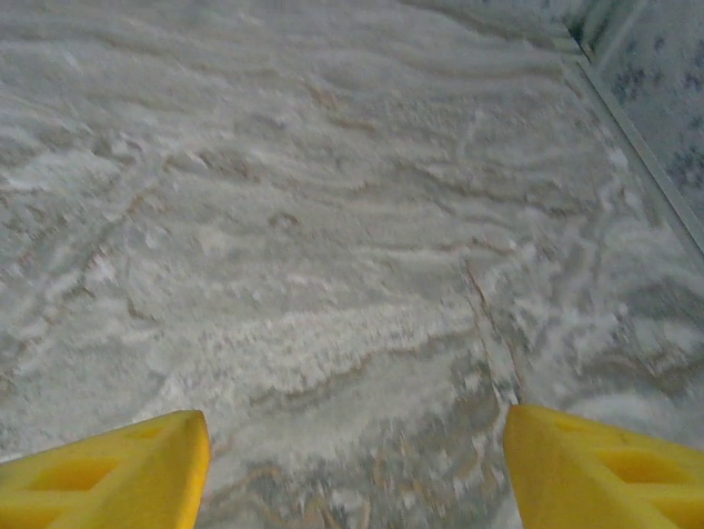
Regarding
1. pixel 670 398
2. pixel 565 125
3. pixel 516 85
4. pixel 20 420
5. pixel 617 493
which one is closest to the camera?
pixel 617 493

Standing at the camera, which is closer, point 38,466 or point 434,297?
point 38,466

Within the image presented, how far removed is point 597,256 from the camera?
24.2cm

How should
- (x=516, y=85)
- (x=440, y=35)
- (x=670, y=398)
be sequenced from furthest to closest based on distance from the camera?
1. (x=440, y=35)
2. (x=516, y=85)
3. (x=670, y=398)

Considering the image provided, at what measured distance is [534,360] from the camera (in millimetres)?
199

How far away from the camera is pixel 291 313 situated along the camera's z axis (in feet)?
0.647

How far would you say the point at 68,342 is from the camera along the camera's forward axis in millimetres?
176

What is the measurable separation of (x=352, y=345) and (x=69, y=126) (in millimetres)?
206

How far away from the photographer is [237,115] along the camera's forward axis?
0.883ft

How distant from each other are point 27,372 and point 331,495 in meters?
0.127

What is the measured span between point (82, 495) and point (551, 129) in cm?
32.9

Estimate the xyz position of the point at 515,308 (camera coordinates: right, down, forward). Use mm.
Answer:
(81, 22, 215)

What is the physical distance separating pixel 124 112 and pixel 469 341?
235mm

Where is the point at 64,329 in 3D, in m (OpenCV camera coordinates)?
(-0.120, 0.027, 0.179)

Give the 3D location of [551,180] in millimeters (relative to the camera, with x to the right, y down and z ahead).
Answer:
(126, -53, 273)

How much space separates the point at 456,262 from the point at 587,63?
30.8cm

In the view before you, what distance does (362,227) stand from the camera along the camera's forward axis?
0.760ft

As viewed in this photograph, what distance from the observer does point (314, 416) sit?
0.173m

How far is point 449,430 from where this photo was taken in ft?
0.578

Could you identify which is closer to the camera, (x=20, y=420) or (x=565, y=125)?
(x=20, y=420)

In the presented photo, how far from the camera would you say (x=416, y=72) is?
0.323 m

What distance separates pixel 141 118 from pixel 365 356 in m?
0.194

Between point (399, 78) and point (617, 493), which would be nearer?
point (617, 493)
